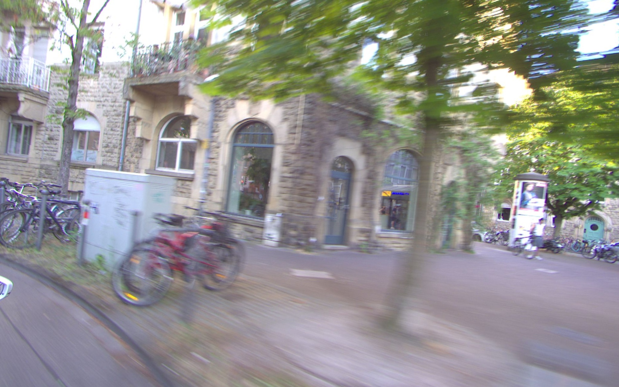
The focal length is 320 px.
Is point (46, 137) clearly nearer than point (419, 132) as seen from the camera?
No

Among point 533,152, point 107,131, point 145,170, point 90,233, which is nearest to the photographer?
point 90,233

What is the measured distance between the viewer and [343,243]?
990cm

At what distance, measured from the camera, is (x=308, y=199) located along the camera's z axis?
8.85 m

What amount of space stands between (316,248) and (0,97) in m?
15.4

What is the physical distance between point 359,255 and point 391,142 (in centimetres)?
375

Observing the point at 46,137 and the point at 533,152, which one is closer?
the point at 46,137

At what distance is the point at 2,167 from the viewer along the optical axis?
13655mm

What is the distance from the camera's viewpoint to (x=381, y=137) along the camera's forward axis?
10081 mm

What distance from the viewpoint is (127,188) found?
4877 millimetres

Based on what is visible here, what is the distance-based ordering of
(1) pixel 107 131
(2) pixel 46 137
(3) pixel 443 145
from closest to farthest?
1. (3) pixel 443 145
2. (1) pixel 107 131
3. (2) pixel 46 137

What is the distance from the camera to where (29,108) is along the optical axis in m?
12.9

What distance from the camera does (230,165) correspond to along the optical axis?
9964 millimetres

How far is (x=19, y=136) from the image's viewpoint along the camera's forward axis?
47.4 feet

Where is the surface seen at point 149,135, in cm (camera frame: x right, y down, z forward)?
(-577, -228, 1138)

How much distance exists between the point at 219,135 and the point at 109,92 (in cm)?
578

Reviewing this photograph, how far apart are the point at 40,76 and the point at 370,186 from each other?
46.7 feet

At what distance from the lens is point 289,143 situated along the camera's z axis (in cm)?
880

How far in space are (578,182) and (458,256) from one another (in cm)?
1285

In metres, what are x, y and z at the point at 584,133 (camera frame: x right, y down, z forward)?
(3.27, -0.79, 3.80)

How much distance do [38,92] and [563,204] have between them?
94.1 ft

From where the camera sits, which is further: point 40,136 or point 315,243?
point 40,136

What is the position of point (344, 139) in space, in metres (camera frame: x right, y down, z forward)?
(0.98, -1.78, 9.39)
